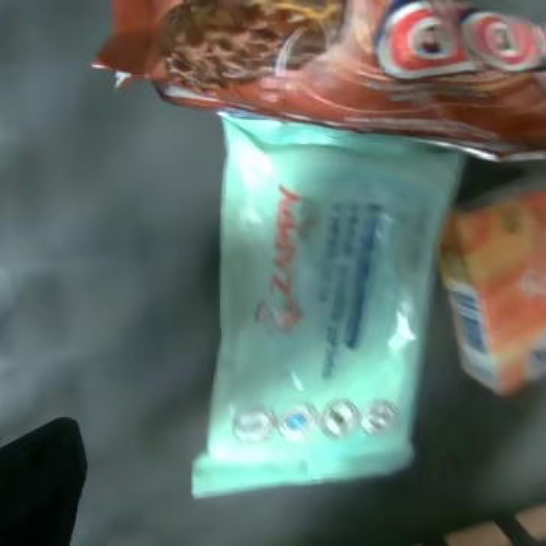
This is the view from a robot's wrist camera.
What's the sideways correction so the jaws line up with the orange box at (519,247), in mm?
right by 71 mm
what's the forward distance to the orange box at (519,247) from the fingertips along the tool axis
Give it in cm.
8.7 cm
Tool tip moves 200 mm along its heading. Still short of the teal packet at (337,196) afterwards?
no
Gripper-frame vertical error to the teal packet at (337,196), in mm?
up by 25 mm
